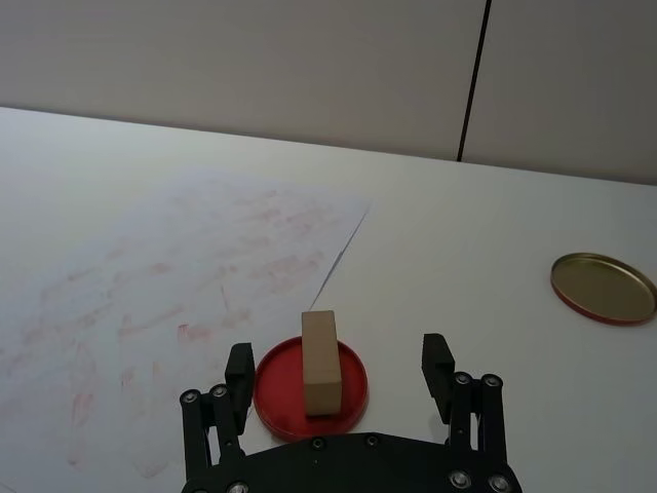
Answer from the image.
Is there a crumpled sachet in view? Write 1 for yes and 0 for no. 0
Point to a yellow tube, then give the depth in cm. I don't see any yellow tube in this image.
